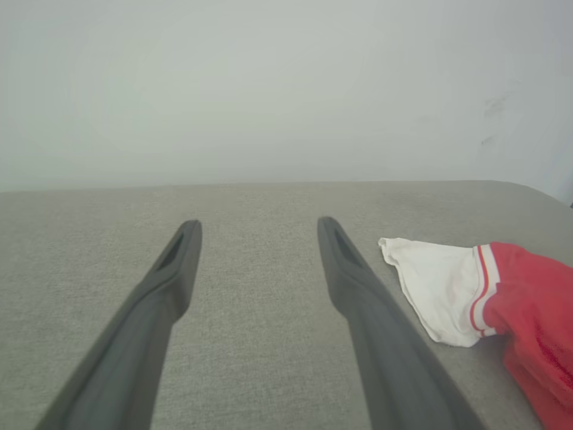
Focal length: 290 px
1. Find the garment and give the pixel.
(x=544, y=323)
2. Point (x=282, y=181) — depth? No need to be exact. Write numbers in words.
Sixty-eight centimetres.
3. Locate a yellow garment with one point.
Yellow garment not found.
